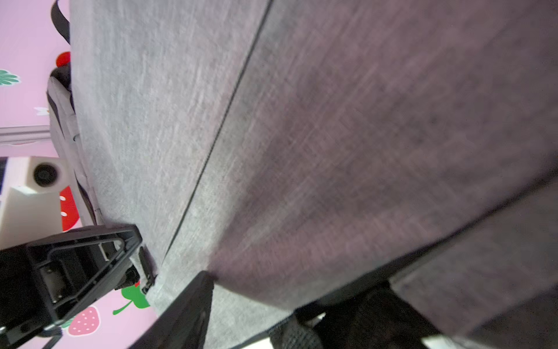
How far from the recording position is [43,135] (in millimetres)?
586

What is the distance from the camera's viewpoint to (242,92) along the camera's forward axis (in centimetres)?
6.3

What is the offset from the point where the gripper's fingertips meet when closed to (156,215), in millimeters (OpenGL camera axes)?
(-82, 23, -38)

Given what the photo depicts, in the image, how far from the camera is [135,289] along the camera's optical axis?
0.657 metres

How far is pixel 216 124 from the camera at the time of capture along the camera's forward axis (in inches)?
2.87

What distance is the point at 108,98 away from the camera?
0.122 metres

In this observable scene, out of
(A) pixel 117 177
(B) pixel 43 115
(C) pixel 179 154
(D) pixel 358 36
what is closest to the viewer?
(D) pixel 358 36

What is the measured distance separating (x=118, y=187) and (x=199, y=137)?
0.134m

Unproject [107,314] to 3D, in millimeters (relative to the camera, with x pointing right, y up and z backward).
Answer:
(-516, -412, -601)

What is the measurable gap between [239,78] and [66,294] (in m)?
0.228

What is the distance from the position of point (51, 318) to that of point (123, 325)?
65.0 cm

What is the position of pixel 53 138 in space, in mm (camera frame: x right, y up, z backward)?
(-664, 91, -582)

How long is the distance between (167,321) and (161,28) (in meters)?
0.102

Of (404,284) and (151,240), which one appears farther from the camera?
(151,240)

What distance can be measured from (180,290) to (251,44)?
16.8 centimetres

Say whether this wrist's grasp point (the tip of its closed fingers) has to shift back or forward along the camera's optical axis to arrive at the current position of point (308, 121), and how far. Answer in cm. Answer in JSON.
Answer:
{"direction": "back", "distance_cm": 3.7}

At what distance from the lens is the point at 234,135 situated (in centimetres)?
7.1

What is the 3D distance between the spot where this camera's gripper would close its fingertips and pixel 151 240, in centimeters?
12.1

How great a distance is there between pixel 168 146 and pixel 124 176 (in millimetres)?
83

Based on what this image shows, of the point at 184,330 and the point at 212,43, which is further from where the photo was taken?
the point at 184,330

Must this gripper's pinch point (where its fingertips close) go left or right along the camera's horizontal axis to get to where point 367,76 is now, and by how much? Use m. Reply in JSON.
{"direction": "right", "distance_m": 0.022}

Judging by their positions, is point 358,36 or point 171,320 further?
point 171,320

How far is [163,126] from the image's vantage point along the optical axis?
92mm

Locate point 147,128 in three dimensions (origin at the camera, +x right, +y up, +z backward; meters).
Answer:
(-0.067, 0.021, -0.102)

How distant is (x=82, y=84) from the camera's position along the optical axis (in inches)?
5.79

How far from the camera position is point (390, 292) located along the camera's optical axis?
2.69 inches

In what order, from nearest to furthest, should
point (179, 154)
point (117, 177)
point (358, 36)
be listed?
point (358, 36)
point (179, 154)
point (117, 177)
